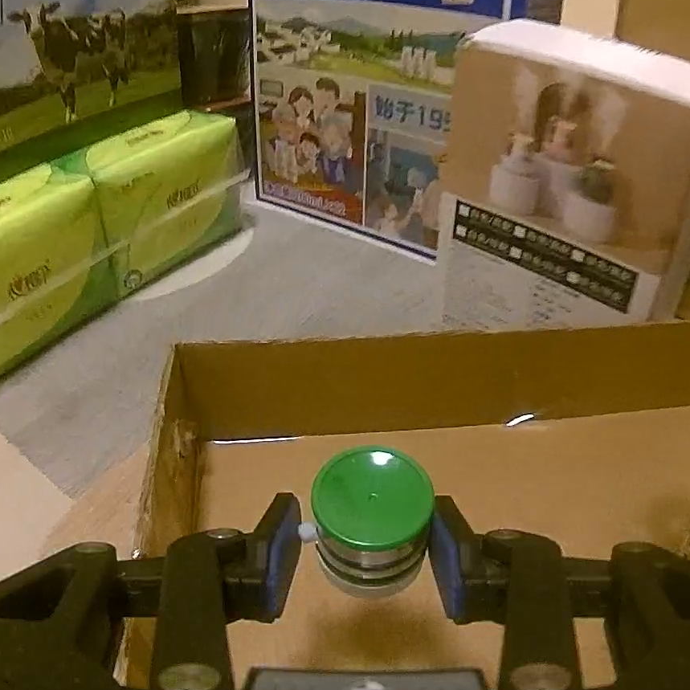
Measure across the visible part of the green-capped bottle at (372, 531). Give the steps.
True size: about 3.7 cm
Endpoints: (372, 446), (372, 594)
Size in the image = 594 - 446 = 148 px
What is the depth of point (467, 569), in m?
0.10
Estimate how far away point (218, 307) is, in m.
0.38
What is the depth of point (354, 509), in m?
0.14
